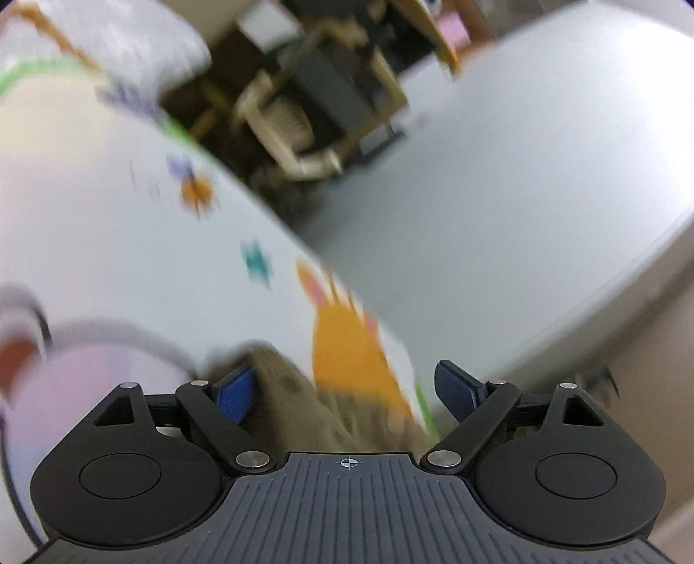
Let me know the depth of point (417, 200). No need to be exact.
1.26m
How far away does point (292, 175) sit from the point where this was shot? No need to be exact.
1.09m
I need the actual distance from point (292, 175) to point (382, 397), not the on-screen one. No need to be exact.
0.90m
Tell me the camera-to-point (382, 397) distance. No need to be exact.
0.40m
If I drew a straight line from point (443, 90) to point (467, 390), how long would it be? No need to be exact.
1.75m
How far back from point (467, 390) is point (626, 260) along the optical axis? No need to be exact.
0.54m
